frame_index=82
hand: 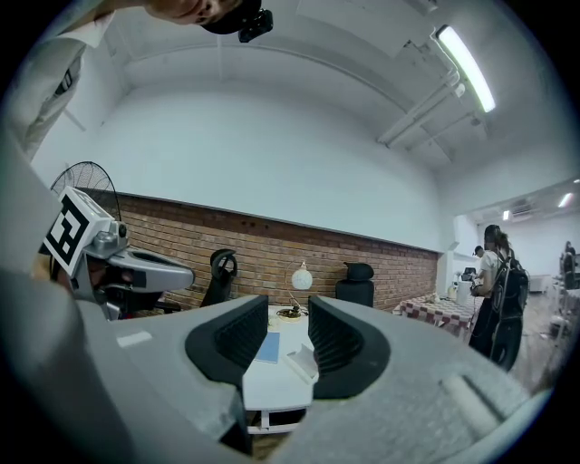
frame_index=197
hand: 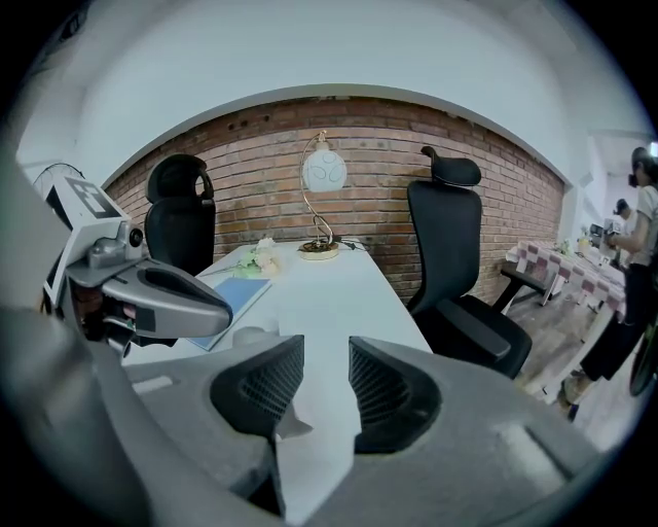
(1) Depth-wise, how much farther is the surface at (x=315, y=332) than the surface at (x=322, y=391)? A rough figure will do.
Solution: Behind the surface at (x=322, y=391), at a greater camera distance, sits the surface at (x=315, y=332), by 9 cm.
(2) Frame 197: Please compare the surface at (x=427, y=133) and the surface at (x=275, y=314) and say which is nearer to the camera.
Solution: Of the surface at (x=427, y=133) and the surface at (x=275, y=314), the one in front from the camera's view is the surface at (x=275, y=314).
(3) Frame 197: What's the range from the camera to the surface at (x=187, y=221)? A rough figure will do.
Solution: From the lens, the surface at (x=187, y=221) is about 39 cm away.
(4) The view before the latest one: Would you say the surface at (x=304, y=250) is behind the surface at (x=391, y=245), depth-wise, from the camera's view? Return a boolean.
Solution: False
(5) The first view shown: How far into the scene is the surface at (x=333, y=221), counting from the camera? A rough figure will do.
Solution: Seen from the camera, the surface at (x=333, y=221) lies at a depth of 112 cm.
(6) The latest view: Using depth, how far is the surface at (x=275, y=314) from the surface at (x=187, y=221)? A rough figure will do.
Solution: As the crow flies, the surface at (x=275, y=314) to the surface at (x=187, y=221) is 44 cm.
